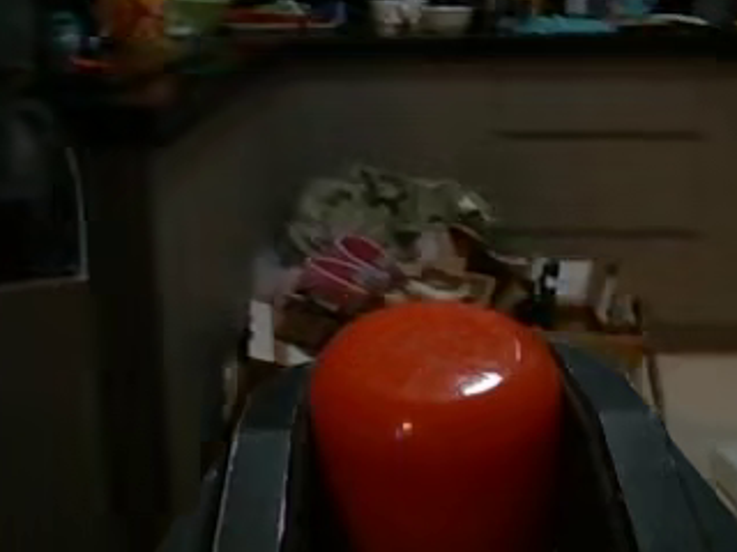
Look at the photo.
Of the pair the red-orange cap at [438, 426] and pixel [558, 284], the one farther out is pixel [558, 284].
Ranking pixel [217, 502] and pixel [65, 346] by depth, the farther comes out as pixel [65, 346].
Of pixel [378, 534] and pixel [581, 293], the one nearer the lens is pixel [378, 534].
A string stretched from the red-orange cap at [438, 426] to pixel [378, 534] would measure 1.3 centimeters.
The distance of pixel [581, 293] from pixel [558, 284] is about 4.5 centimeters.
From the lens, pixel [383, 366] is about 8.9 centimeters away.
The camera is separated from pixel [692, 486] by 8.2 centimeters.
